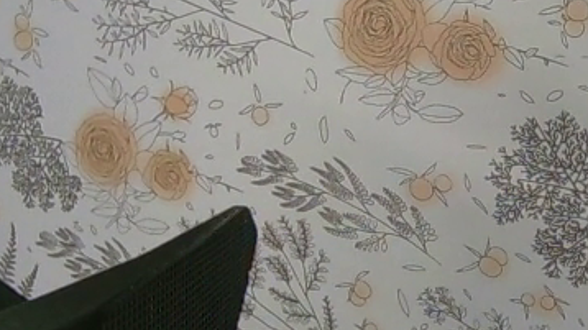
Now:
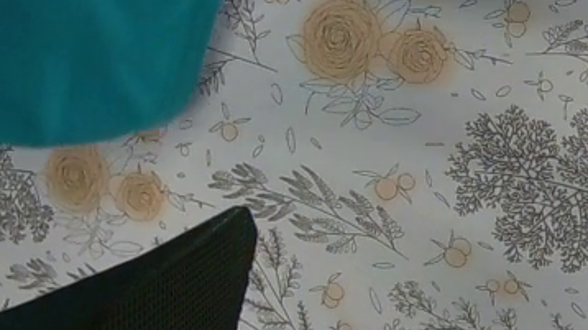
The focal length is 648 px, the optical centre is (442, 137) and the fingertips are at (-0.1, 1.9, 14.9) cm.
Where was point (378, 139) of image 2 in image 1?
[416, 136]
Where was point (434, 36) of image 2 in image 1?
[483, 30]
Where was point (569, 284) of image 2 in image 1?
out of view
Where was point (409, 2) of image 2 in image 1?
out of view
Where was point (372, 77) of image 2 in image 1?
[413, 70]
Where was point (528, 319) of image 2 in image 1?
out of view
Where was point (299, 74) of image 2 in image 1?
[336, 61]
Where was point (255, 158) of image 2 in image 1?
[286, 145]
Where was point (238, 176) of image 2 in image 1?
[268, 163]
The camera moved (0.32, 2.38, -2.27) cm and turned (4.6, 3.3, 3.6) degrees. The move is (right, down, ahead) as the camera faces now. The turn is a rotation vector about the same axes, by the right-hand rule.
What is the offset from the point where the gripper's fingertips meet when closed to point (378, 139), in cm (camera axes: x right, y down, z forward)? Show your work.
In image 1: (416, 136)
Lens distortion: small
Without the rotation = (416, 136) rotated by (-4.6, -3.3, -3.6) degrees = (380, 191)
Shift in y = 191 - 139 = 52 px
Pixels from centre = 191 - 137 = 54 px
Depth = (focal length · move down - pixels from centre · move ahead) / shift = (648 · 2.38 - 54 · (-2.27)) / 52 = (1542.24 - (-122.58)) / 52 = 1664.82 / 52 = 32.0 cm
Right of the camera = (x - centre x) · depth / focal length = (378 - 442) · 32.0 / 648 = -3.2 cm
Down from the camera = (y - centre y) · depth / focal length = (139 - 137) · 32.0 / 648 = 0.1 cm
From the fingertips = (right, down, depth) - fingertips = (-3.2, 0.1, 32.0) - (-0.1, 1.9, 14.9) = (-3.1, -1.8, 17.1) cm
Between the fingers? no
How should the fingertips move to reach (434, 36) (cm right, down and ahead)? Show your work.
In image 1: (483, 30)
Lens distortion: small
Without the rotation = (483, 30) rotated by (-4.6, -3.3, -3.6) degrees = (440, 82)
Shift in y = 82 - 36 = 46 px
Pixels from centre = 82 - 137 = -55 px
Depth = (focal length · move down - pixels from centre · move ahead) / shift = (648 · 2.38 - (-55) · (-2.27)) / 46 = (1542.24 - 124.85) / 46 = 1417.39 / 46 = 30.8 cm
Right of the camera = (x - centre x) · depth / focal length = (434 - 442) · 30.8 / 648 = -0.4 cm
Down from the camera = (y - centre y) · depth / focal length = (36 - 137) · 30.8 / 648 = -4.8 cm
From the fingertips = (right, down, depth) - fingertips = (-0.4, -4.8, 30.8) - (-0.1, 1.9, 14.9) = (-0.3, -6.7, 15.9) cm
Between the fingers? no
